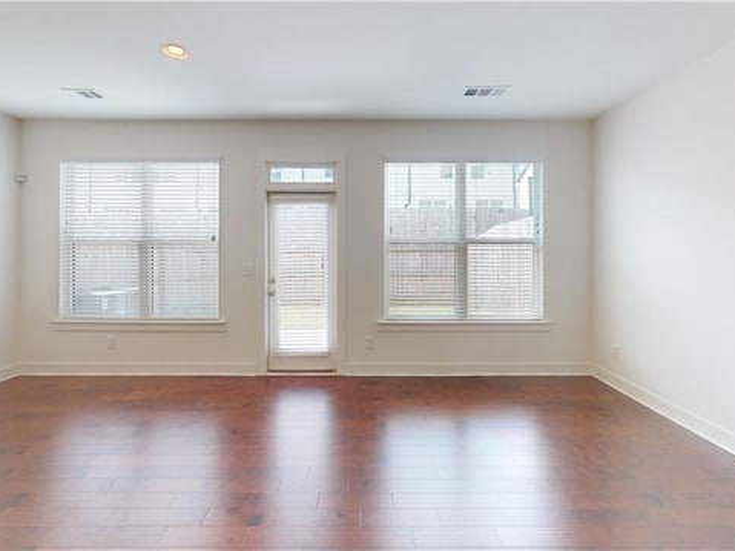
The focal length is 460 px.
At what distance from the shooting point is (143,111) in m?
4.52

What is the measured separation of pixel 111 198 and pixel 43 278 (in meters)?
1.10

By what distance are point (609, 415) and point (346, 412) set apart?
2.12 m

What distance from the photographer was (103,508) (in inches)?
90.5

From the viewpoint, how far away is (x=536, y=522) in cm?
220

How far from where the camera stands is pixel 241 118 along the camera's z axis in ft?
15.7

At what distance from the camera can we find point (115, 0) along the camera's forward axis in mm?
2616

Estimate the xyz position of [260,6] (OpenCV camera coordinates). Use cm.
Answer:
(-62, -156, 267)

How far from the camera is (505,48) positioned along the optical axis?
318 centimetres

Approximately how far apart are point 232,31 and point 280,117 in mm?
1786

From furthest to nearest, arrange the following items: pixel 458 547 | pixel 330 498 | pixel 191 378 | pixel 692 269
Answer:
pixel 191 378 > pixel 692 269 > pixel 330 498 > pixel 458 547

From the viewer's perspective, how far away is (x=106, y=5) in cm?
266

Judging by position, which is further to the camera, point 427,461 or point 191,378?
point 191,378

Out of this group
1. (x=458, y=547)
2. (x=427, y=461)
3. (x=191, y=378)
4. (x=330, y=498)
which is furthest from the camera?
(x=191, y=378)

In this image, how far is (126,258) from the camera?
498 cm

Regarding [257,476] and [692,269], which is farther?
[692,269]

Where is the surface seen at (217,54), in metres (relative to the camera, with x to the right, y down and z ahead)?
(-1.07, -1.57, 3.27)

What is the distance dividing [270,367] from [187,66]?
2.99 metres

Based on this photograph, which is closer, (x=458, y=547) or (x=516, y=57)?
(x=458, y=547)

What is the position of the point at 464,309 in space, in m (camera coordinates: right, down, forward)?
(1.04, 0.36, 4.99)

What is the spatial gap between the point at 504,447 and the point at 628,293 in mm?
2165

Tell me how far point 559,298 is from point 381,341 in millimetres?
1948

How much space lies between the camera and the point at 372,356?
494 cm
